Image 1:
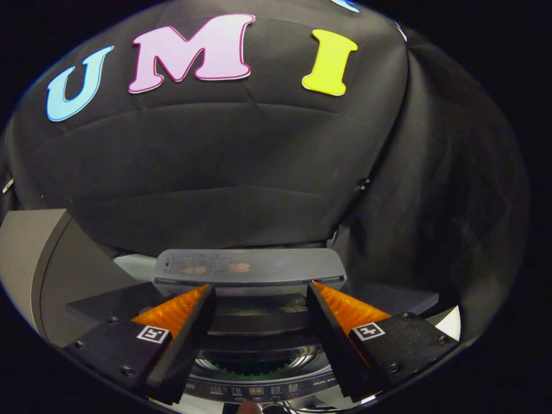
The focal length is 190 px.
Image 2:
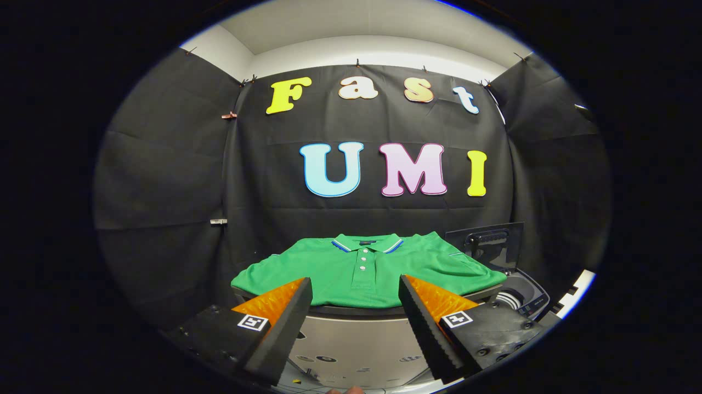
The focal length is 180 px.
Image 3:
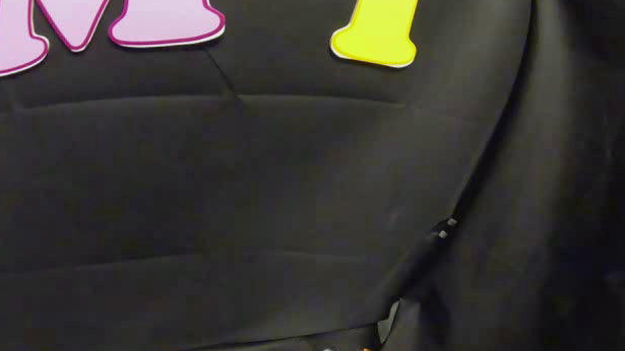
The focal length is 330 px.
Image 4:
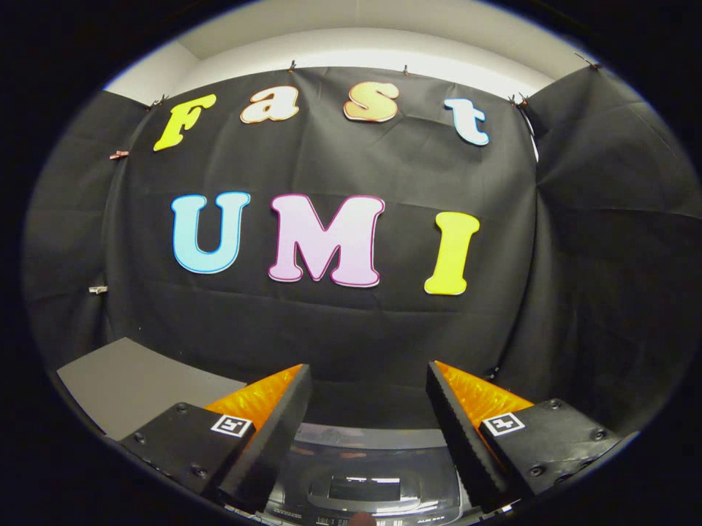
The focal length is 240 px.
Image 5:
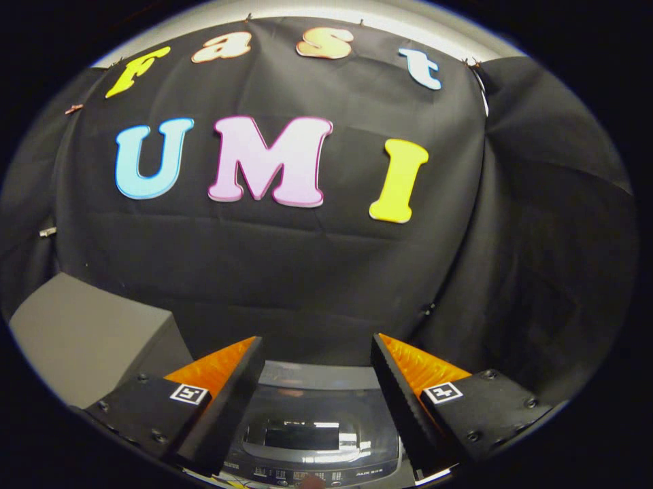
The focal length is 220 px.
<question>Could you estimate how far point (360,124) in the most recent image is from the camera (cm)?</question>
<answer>Roughly 60.0 centimetres</answer>
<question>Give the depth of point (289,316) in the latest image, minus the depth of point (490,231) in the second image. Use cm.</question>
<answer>35.3 centimetres</answer>
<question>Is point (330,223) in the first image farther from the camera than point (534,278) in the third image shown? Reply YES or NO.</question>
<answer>YES</answer>
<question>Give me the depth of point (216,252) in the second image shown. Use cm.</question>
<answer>Roughly 76.1 centimetres</answer>
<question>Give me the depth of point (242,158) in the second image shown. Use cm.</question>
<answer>Roughly 84.9 centimetres</answer>
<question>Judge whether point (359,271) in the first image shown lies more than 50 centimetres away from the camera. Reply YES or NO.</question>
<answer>YES</answer>
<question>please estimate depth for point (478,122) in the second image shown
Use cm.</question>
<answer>Roughly 86.3 centimetres</answer>
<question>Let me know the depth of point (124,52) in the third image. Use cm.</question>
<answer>Roughly 37.1 centimetres</answer>
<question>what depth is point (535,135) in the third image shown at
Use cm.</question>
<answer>Roughly 58.2 centimetres</answer>
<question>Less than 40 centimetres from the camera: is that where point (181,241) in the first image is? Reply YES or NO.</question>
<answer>NO</answer>
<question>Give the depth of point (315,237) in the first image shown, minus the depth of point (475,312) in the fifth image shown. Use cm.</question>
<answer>37.0 centimetres</answer>
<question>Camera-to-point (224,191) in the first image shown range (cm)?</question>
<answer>Roughly 67.2 centimetres</answer>
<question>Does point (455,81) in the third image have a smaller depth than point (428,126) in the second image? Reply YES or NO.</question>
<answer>YES</answer>
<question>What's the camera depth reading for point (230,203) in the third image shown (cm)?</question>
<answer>Roughly 55.1 centimetres</answer>
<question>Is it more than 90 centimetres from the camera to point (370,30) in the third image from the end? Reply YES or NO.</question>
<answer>NO</answer>
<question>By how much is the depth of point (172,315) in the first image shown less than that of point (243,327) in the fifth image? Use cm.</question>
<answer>70.9 centimetres</answer>
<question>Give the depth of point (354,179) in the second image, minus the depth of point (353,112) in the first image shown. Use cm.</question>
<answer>32.6 centimetres</answer>
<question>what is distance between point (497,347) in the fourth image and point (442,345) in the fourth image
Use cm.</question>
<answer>Roughly 26.2 centimetres</answer>
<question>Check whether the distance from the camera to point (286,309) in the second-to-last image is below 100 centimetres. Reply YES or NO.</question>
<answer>YES</answer>
